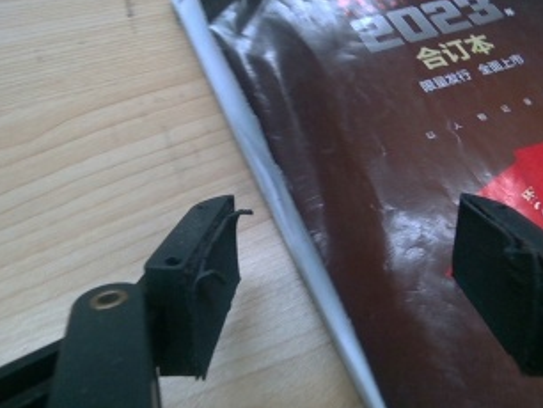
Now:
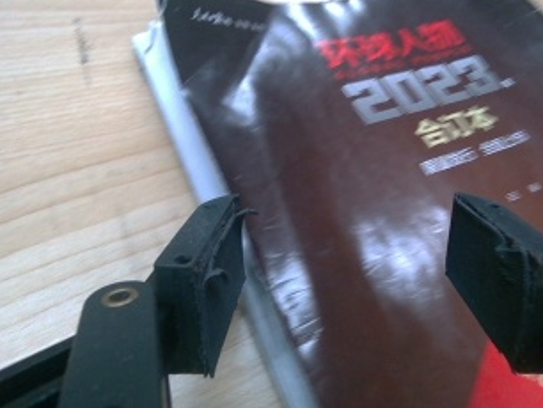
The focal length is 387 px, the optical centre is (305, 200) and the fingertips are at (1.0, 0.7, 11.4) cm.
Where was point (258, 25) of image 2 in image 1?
out of view
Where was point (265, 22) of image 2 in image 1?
out of view
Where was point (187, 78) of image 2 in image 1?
[215, 22]
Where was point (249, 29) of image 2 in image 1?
out of view
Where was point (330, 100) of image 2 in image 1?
[338, 34]
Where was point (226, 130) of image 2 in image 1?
[249, 62]
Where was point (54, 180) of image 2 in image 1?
[112, 106]
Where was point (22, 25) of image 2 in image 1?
out of view
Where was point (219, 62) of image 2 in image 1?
[240, 5]
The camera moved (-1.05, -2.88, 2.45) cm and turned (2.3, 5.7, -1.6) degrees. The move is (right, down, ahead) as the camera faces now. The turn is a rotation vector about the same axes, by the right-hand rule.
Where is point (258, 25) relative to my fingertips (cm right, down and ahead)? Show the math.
Match in image 1: out of view, so can't triangulate
Estimated depth ~ 17.1 cm
Right of the camera = (x - centre x) * depth / focal length = (258 - 305) * 17.1 / 387 = -2.1 cm
Down from the camera = (y - centre y) * depth / focal length = (25 - 200) * 17.1 / 387 = -7.7 cm
Offset = (right, down, depth) - fingertips = (-2.1, -7.7, 17.1) - (1.0, 0.7, 11.4) = (-3.1, -8.4, 5.7) cm
If I closed now, would that point be between the fingertips? no
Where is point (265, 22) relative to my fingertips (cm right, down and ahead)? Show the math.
Match in image 1: out of view, so can't triangulate
Estimated depth ~ 17.5 cm
Right of the camera = (x - centre x) * depth / focal length = (265 - 305) * 17.5 / 387 = -1.8 cm
Down from the camera = (y - centre y) * depth / focal length = (22 - 200) * 17.5 / 387 = -8.0 cm
Offset = (right, down, depth) - fingertips = (-1.8, -8.0, 17.5) - (1.0, 0.7, 11.4) = (-2.8, -8.7, 6.1) cm
If I closed now, would that point be between the fingertips? no
